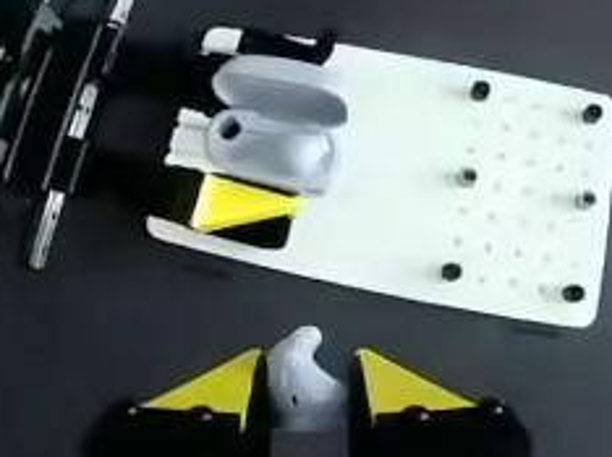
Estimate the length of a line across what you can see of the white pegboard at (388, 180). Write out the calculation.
Physical size ≈ 15.7 cm
Edge pixels: (368, 289), (412, 58)
Size in the image = sqrt((412 - 368)^2 + (289 - 58)^2) = 235 px
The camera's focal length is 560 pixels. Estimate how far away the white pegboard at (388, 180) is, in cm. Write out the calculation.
Depth = focal length * physical size / size in the image = 560 * 15.7 / 235 = 37.4 cm
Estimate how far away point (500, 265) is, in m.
0.326
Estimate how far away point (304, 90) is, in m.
0.184
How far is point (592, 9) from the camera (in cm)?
37.6
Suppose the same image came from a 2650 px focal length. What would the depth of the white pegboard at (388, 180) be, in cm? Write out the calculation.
Depth = focal length * physical size / size in the image = 2650 * 15.7 / 235 = 177.0 cm
